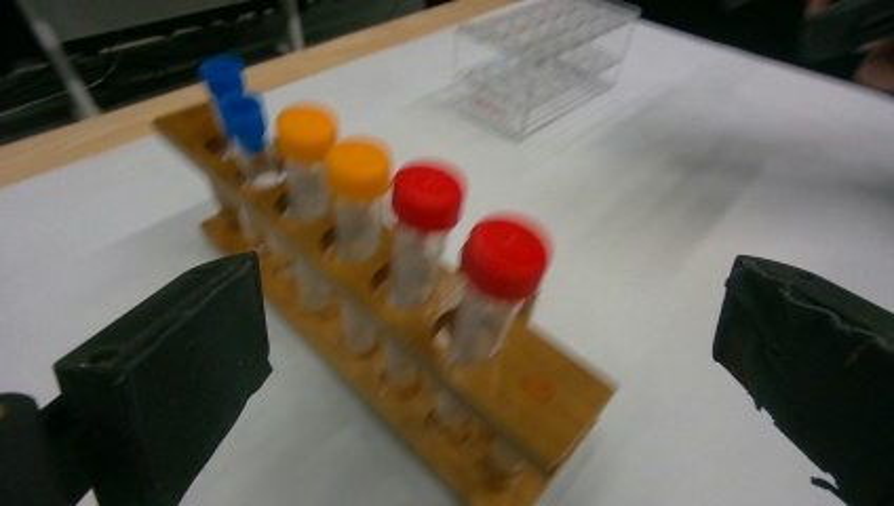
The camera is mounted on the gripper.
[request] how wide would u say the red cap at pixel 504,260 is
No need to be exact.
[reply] Probably around 0.02 m.
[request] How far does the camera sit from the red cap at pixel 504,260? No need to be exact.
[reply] The camera is 0.11 m from the red cap at pixel 504,260.
